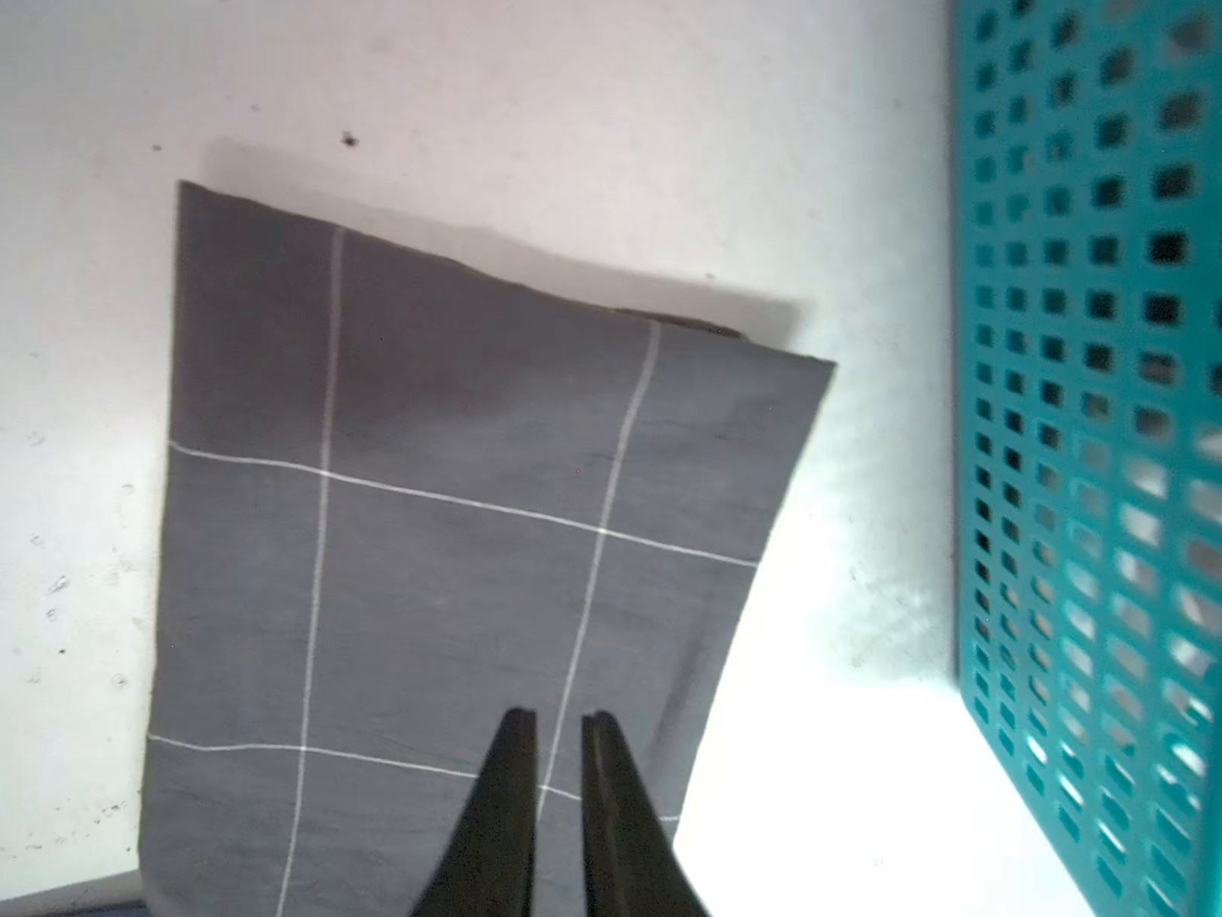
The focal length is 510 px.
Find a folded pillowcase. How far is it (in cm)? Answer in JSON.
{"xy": [457, 493], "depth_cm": 16.1}
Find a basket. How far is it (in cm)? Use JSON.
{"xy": [1123, 398], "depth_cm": 10.9}
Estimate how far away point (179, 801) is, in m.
0.19
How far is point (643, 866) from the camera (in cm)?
6.0
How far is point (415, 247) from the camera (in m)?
0.15
